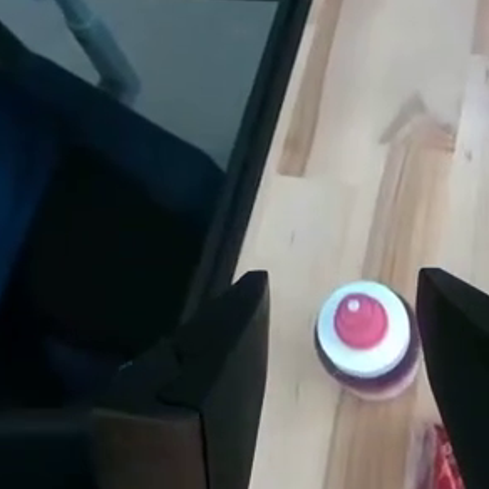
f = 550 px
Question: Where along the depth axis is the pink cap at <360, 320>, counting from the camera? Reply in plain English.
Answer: About 15cm.

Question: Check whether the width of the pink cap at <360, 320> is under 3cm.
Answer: Yep.

